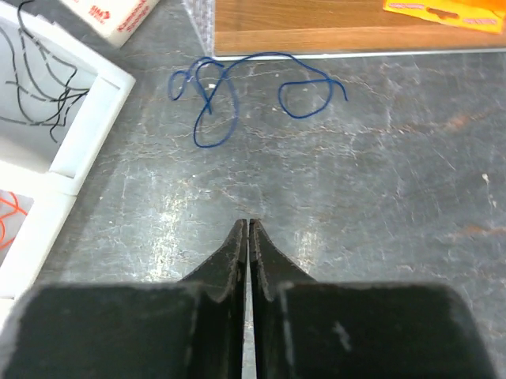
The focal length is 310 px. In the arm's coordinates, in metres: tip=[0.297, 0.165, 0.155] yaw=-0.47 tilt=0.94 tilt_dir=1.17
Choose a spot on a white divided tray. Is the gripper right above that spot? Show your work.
White divided tray: at (32, 166)
Spot straight below the gripper: (262, 218)
Error right in the picture ≈ -0.197 m
Error up in the picture ≈ 0.047 m
Picture right, in the arm's axes = (cos(yaw), sin(yaw)) = (cos(-0.47), sin(-0.47)) = (0.892, -0.453)
Picture up, in the arm's axes = (-sin(yaw), cos(yaw)) = (0.453, 0.892)
Move = error right × picture right + error up × picture up = -0.197 × (0.892, -0.453) + 0.047 × (0.453, 0.892) = (-0.154, 0.131) m
New position = tip + move = (0.297, 0.165) + (-0.154, 0.131) = (0.143, 0.296) m
Distance to move = √((-0.154)² + 0.131²) = 0.202 m
Lined up (within 0.02 m)? 0.202 ≥ 0.02, so no
